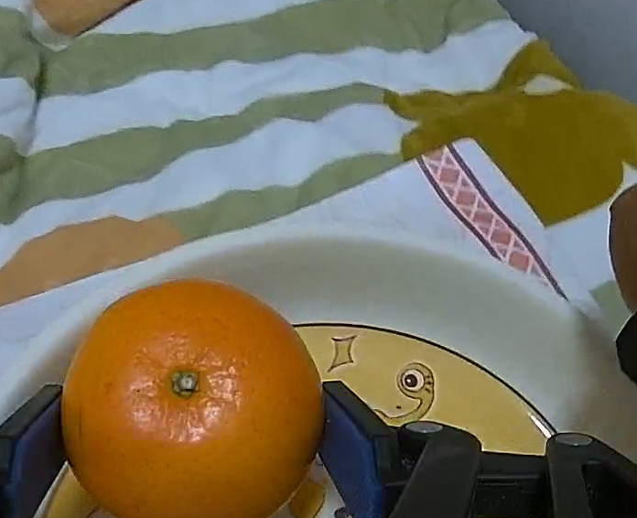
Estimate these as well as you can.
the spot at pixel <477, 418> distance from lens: 20.0 cm
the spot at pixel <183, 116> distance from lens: 54.6 cm
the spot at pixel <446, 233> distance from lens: 25.5 cm
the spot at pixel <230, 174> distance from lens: 45.9 cm
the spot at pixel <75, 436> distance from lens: 12.8 cm
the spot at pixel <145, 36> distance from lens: 60.3 cm
